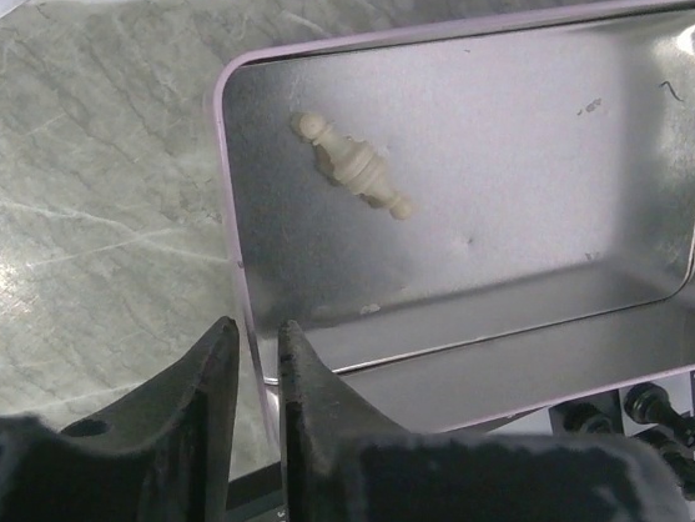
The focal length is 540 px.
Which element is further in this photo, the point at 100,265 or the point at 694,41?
the point at 694,41

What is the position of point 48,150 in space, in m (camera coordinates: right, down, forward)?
(-0.093, -0.034, 0.157)

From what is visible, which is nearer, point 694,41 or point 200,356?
point 200,356

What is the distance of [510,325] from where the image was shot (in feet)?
0.705

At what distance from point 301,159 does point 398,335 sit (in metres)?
0.075

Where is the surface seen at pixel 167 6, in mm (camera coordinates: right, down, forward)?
(-54, -77, 157)

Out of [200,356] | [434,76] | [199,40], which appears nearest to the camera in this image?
[200,356]

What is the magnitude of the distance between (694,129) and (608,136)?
3.7 cm

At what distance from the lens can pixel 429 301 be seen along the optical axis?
20.8 centimetres

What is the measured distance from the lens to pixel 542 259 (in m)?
0.218

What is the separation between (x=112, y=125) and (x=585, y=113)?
0.165 m

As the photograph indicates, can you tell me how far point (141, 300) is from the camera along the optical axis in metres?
0.178

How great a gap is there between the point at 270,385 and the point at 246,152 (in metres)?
0.085

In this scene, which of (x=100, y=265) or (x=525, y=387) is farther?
(x=525, y=387)

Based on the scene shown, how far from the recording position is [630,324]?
0.728 ft

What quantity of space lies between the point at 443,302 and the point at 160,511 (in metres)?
0.161

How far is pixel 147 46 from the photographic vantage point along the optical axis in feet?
0.519

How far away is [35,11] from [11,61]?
1.6 cm

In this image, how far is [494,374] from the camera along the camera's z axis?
0.202m

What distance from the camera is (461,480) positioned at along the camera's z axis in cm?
3.3

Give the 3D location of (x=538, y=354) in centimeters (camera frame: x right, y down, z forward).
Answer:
(7.0, 3.5, 20.9)

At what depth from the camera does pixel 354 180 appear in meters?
0.183

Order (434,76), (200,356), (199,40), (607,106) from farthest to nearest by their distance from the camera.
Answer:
(607,106)
(434,76)
(199,40)
(200,356)
